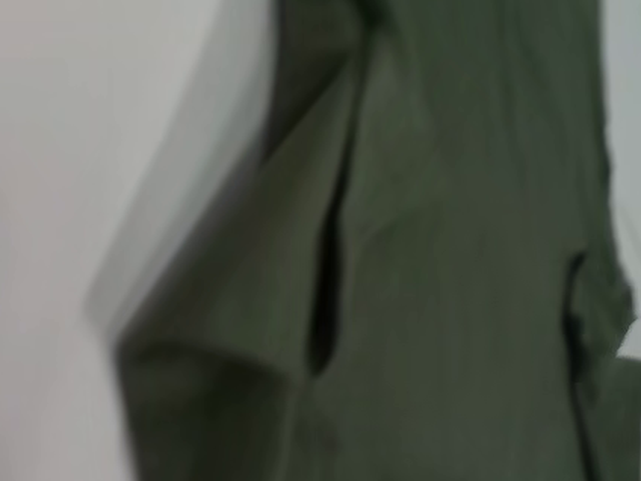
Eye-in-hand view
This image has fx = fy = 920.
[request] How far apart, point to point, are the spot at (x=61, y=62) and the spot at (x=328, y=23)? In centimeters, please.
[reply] 11.5 cm
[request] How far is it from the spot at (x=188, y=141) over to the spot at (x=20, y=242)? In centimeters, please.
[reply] 6.9 cm
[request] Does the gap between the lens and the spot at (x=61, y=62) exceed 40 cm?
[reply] No
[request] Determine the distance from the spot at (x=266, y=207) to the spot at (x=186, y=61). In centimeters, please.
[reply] 4.6 cm
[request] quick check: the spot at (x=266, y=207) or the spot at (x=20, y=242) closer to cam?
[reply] The spot at (x=20, y=242)
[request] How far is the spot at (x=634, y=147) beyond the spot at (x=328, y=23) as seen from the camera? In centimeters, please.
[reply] 62.9 cm
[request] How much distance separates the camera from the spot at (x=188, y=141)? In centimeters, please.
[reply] 25.0 cm
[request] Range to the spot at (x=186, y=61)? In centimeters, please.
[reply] 25.4 cm
